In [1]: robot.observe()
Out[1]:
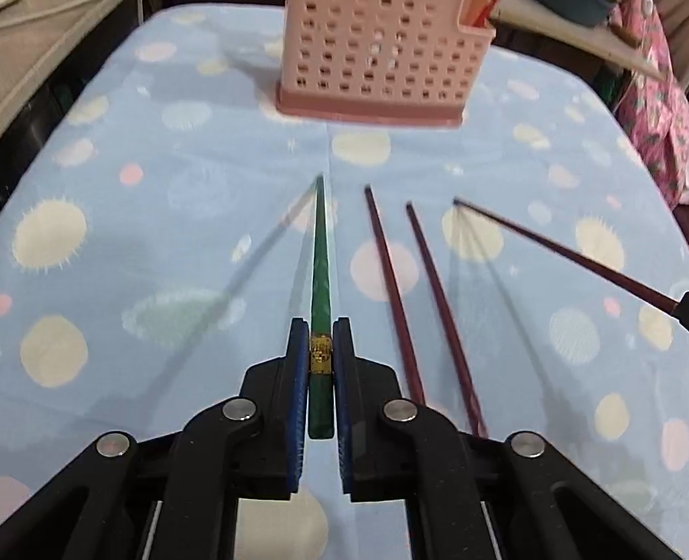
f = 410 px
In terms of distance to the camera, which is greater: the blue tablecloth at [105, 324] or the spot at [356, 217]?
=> The spot at [356, 217]
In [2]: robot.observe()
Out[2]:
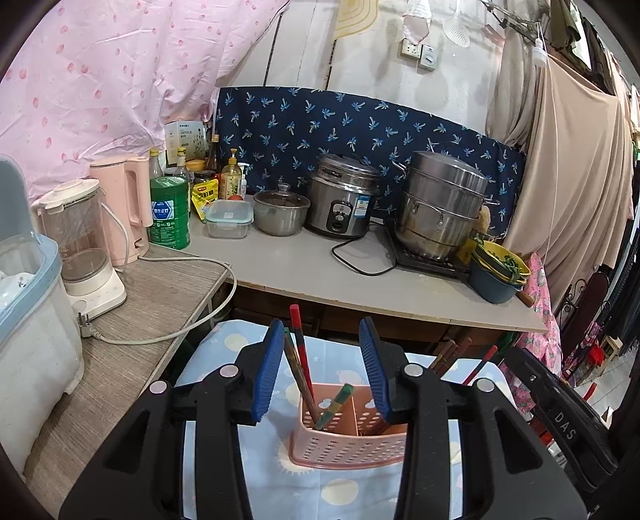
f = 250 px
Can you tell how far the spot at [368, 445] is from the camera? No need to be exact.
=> 204mm
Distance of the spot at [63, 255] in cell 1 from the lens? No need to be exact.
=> 233mm
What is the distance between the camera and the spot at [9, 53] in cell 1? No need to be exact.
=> 243mm
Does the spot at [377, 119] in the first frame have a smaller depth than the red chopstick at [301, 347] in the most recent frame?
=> Nope
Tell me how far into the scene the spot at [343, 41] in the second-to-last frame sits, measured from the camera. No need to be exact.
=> 287mm
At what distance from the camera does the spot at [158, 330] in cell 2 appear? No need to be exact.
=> 333mm
